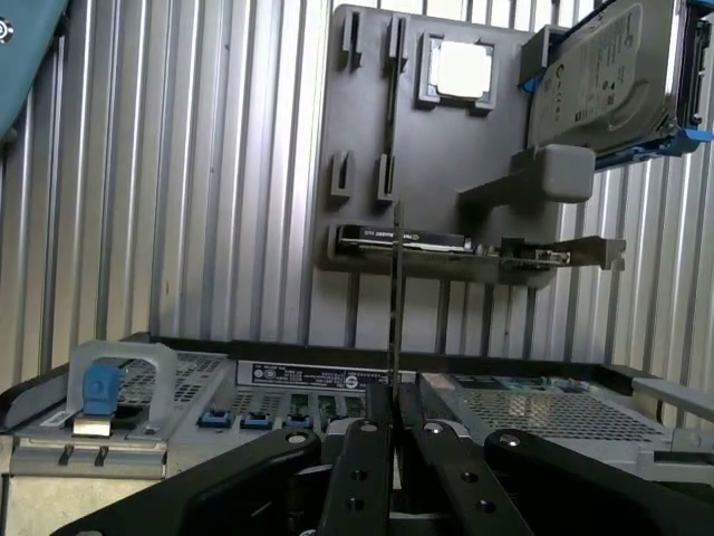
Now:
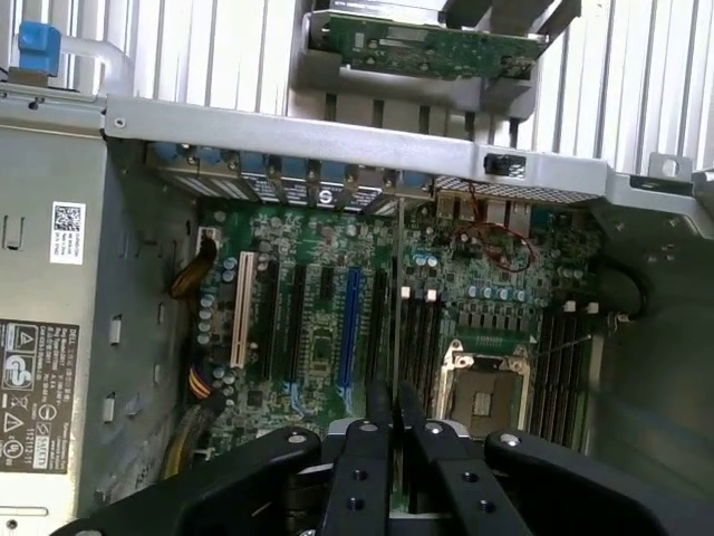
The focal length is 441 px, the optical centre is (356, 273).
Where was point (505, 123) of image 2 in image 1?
[523, 291]
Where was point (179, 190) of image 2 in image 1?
hidden
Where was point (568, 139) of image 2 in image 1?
[584, 301]
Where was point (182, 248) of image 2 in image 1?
hidden
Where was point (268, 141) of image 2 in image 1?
hidden
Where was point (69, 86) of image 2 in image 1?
hidden
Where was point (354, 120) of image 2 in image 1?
[377, 297]
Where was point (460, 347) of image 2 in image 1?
hidden
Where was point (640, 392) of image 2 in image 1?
out of view
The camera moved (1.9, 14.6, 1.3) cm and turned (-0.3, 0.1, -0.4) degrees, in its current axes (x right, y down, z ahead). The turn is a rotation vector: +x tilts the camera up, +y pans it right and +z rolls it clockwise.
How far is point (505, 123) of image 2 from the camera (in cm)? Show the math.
Match in image 1: (523, 291)
Lens distortion: small
With the camera's turn undone = (523, 291) rotated by (0.3, -0.1, 0.4) degrees = (522, 290)
Disparity in y = 290 - 123 = 167 px
Pixels from centre = 290 - 273 = 17 px
Depth = (focal length · move down - pixels from centre · move ahead) / disparity = (441 · 14.6 - 17 · 1.3) / 167 = (6438.6 - 22.1) / 167 = 6416.5 / 167 = 38.4 cm
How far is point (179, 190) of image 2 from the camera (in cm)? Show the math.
Match in image 1: hidden, so can't triangulate
Depth ≈ 28.7 cm
